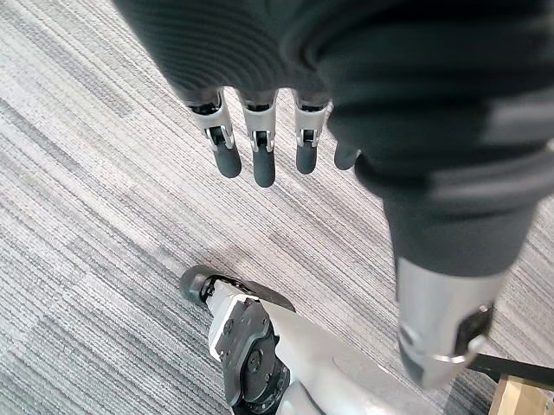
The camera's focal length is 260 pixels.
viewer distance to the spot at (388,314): 0.512 m
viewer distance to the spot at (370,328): 0.498 m
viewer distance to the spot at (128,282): 0.437 m
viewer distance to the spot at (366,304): 0.507 m
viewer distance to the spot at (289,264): 0.494 m
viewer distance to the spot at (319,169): 0.548 m
